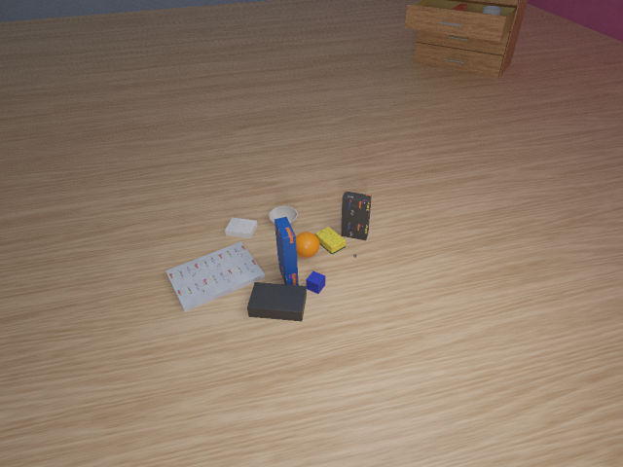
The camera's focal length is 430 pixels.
From the camera's point of view, is the sponge at pixel (330, 240) more than 0.7 meters away?
A) No
B) Yes
B)
What is the Euclidean distance between the point at (175, 145) and the block at pixel (315, 282)?
A) 0.22 meters
B) 1.07 meters
C) 0.49 meters
D) 2.34 meters
B)
Tell me the distance between the point at (259, 341) and the box at pixel (286, 251).
A) 0.24 meters
B) 0.13 meters
C) 0.07 meters
D) 0.44 meters
A)
How far do you reckon the point at (279, 289) is from the sponge at pixel (330, 240)?
A) 0.50 meters
B) 0.95 meters
C) 0.26 meters
C)
Estimate depth: the box at pixel (286, 251).
A) 5.55 meters
B) 1.17 meters
C) 2.55 meters
B)
How far back from the lens is the block at pixel (315, 282)?
A) 0.30 meters
B) 0.48 meters
C) 0.76 meters
D) 1.22 meters
D)
Which of these two is further from the camera: the point at (239, 332), the point at (205, 264)?
A) the point at (239, 332)
B) the point at (205, 264)
B)
